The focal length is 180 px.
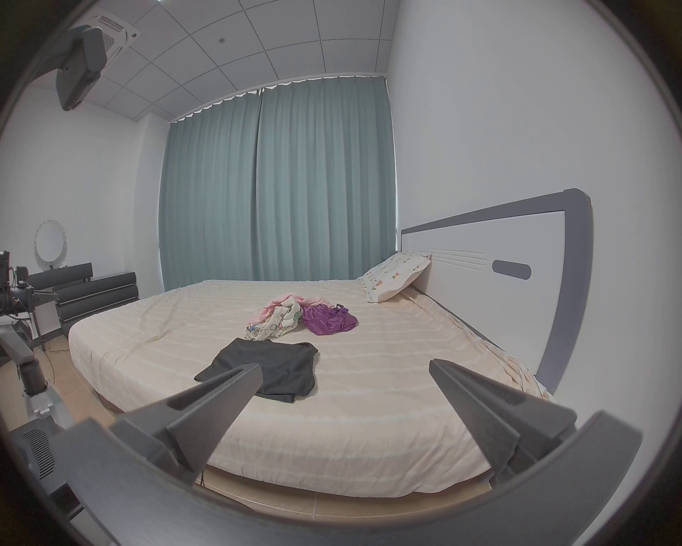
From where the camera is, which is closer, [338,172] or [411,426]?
[411,426]

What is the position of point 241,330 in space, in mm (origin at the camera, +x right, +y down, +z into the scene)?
(-408, 231, 685)

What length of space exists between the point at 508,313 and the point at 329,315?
2.020 ft

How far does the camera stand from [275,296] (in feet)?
3.965

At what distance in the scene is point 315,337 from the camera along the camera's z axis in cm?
65.7

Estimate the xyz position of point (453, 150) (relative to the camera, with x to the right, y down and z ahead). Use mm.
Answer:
(519, -567, 669)

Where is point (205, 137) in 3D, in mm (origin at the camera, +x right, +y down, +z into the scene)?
(-1856, -1869, 1798)

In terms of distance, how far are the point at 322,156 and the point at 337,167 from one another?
21.9cm

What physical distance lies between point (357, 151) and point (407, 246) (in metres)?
1.243

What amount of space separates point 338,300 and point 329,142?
177.3cm

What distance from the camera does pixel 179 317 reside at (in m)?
0.752

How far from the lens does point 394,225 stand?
1.920 metres

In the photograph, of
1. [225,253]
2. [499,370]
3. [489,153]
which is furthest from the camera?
[225,253]

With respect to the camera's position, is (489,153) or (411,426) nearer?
(411,426)

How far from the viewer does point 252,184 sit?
1.905 metres

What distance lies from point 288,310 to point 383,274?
2.404 feet

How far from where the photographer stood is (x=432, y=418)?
0.916 ft

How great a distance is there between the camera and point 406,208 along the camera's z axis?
150.2 cm

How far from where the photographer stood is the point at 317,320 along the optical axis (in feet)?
2.261

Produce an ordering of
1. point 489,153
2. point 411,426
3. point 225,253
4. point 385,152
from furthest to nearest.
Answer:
1. point 225,253
2. point 385,152
3. point 489,153
4. point 411,426

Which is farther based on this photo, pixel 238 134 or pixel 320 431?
pixel 238 134

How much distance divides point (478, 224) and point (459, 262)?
0.622 ft

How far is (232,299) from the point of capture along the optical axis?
1.110m
